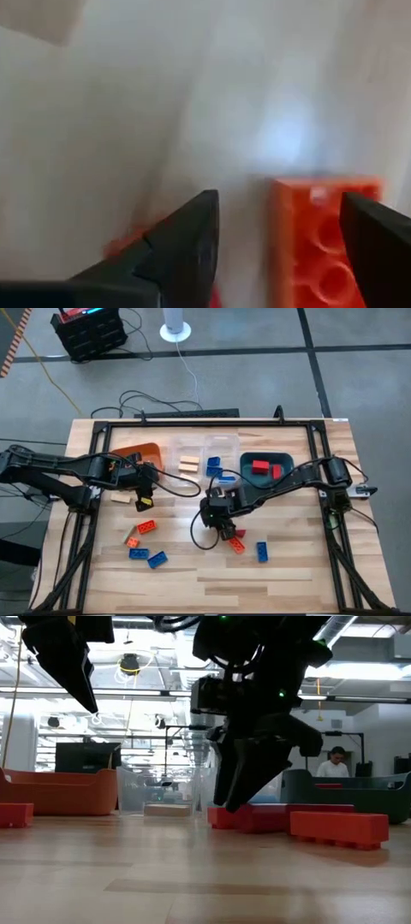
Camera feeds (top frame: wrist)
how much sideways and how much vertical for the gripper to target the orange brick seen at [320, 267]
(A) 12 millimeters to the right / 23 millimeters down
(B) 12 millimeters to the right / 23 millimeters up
(A) 12 millimeters to the right / 23 millimeters down
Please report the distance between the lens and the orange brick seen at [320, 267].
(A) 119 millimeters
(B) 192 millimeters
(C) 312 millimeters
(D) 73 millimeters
(A) 119 millimeters
